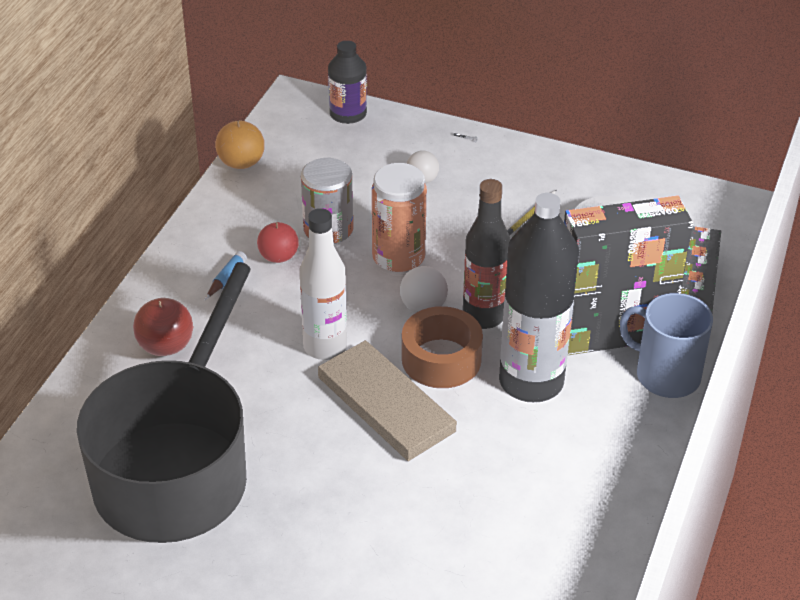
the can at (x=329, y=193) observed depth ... 2.2m
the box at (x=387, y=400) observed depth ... 2.0m
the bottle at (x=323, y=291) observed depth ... 2.0m
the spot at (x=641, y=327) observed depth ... 2.1m
